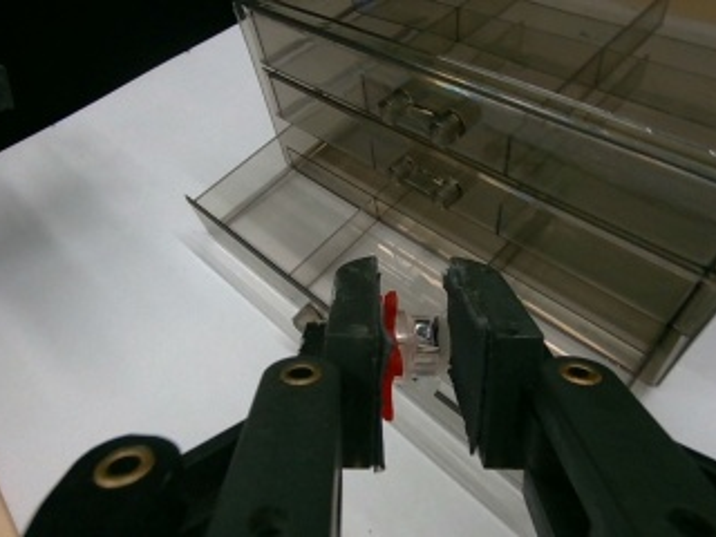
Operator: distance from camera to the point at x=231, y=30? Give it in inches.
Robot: 17.3 in
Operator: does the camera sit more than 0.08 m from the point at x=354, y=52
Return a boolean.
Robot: True
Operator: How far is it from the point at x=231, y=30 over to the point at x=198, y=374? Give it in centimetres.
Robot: 33.9 cm
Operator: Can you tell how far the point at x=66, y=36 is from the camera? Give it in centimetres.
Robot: 45.7 cm
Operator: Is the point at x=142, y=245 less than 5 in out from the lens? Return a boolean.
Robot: False
